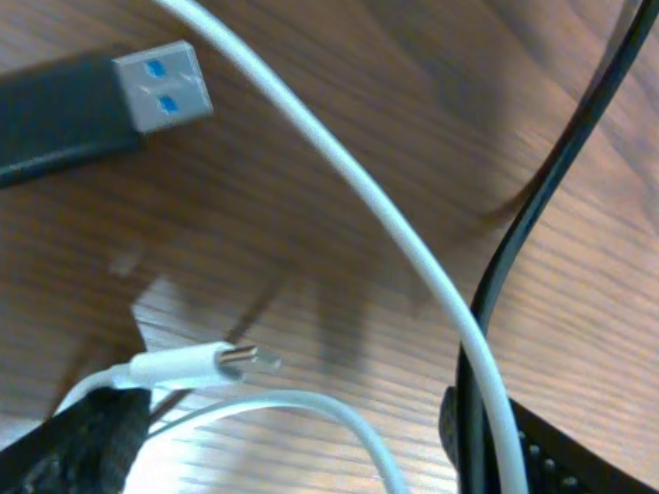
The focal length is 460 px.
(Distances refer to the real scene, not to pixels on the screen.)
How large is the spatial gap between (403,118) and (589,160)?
58 millimetres

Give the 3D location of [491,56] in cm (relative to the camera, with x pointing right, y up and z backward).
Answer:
(3.6, 4.3, -10.5)

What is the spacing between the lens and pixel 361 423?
4.73 inches

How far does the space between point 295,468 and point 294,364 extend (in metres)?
0.031

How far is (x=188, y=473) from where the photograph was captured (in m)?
0.105

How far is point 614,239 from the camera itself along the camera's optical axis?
13.9 centimetres

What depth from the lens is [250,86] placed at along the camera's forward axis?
0.086m

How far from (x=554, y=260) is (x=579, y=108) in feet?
0.133

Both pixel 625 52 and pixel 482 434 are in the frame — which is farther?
pixel 625 52

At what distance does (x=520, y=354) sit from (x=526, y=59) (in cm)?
8.1

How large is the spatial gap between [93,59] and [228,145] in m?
0.027

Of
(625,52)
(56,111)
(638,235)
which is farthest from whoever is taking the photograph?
(638,235)

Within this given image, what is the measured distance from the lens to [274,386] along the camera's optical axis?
10.8 centimetres

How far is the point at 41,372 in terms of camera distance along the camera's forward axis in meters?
0.086

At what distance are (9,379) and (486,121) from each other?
0.382ft

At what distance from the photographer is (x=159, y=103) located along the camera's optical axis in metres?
0.079

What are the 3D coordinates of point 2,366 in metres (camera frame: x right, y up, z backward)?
(-0.063, -0.023, -0.083)

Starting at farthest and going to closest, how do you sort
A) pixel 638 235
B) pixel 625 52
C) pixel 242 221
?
1. pixel 638 235
2. pixel 625 52
3. pixel 242 221

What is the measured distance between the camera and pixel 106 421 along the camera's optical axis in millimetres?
81

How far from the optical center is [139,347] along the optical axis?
9.2cm

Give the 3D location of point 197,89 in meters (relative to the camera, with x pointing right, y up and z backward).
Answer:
(-0.024, 0.029, -0.081)

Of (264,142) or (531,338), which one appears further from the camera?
(531,338)

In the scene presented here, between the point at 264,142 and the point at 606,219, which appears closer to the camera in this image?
the point at 264,142
